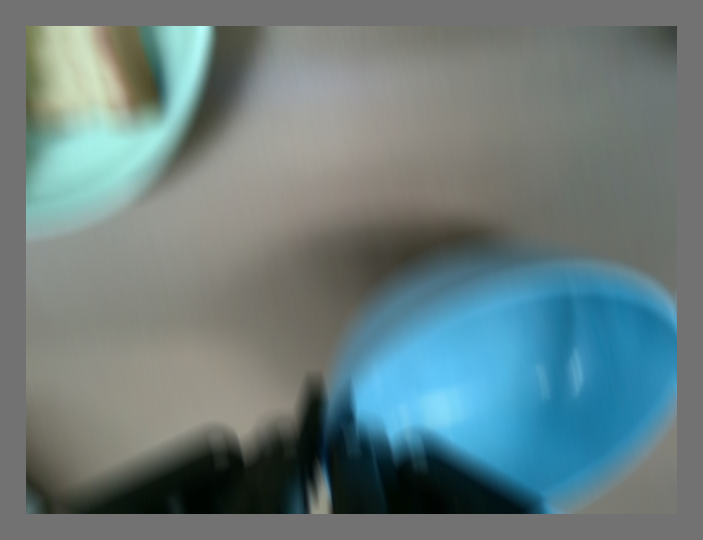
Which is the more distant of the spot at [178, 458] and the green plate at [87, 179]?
The green plate at [87, 179].

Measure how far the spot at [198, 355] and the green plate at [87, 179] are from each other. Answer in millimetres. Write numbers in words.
One hundred twelve millimetres.

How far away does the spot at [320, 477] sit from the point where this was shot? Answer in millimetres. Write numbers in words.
Two hundred eighty-nine millimetres.

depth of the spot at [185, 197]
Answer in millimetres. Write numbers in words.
One hundred seventy millimetres.

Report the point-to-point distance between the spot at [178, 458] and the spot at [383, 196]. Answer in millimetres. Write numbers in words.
One hundred nineteen millimetres.

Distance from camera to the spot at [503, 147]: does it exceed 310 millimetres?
No.

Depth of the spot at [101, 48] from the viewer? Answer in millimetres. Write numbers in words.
One hundred seventeen millimetres.

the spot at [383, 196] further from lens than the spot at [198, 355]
No.

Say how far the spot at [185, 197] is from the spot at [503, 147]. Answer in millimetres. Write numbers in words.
One hundred thirty-three millimetres.

